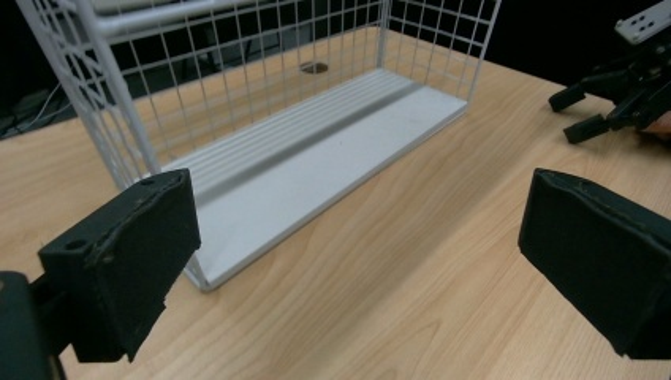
Comparing pixel (x=431, y=236) and pixel (x=261, y=296), the smaller distance from the camera belongs to pixel (x=261, y=296).
Of pixel (x=458, y=214) and pixel (x=277, y=148), the one farther from the camera is pixel (x=277, y=148).
Of the two, pixel (x=339, y=233) and pixel (x=530, y=144), the one nearest the camera is pixel (x=339, y=233).
The segment joining pixel (x=339, y=233) and pixel (x=530, y=144) has a length of 27.5 cm.
Seen from the camera, pixel (x=371, y=219) lies at a depth of 32.1 cm.
